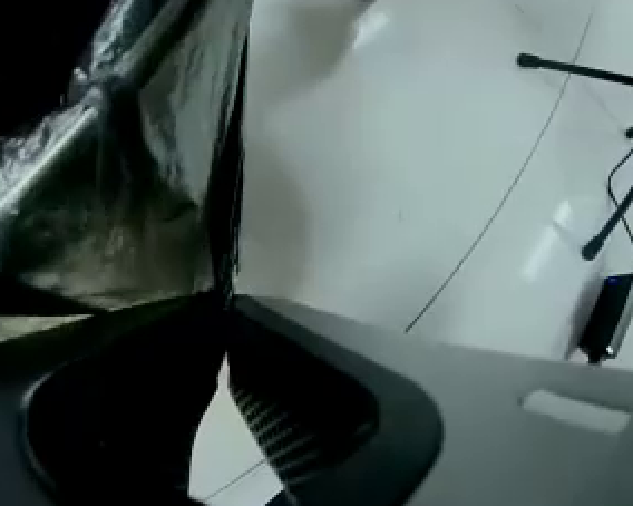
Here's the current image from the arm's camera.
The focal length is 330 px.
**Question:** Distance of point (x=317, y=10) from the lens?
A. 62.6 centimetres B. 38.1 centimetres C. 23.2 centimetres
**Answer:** B

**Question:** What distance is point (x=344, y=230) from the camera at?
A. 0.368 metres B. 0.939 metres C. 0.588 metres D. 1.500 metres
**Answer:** A

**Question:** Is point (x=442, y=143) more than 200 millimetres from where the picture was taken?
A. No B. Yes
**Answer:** B

